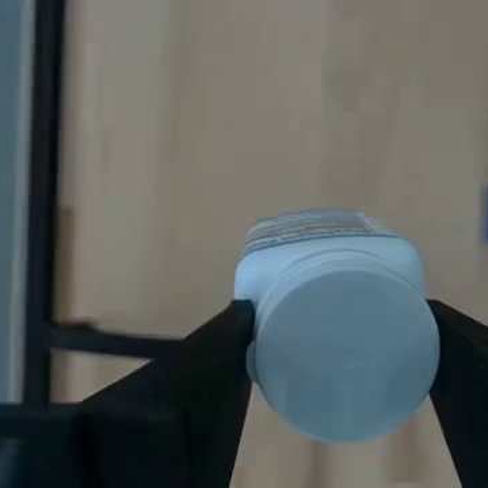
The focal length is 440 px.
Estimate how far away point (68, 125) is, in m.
0.38
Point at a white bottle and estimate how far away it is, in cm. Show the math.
Location: (343, 351)
Edge pixels: (254, 340), (427, 307)
Apparent size = √((427 - 254)² + (340 - 307)²) = 176 px
True size ≈ 3.7 cm
Depth = focal length · true size / apparent size = 440 · 3.7 / 176 = 9.2 cm
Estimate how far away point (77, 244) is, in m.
0.38
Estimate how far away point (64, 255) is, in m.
0.38
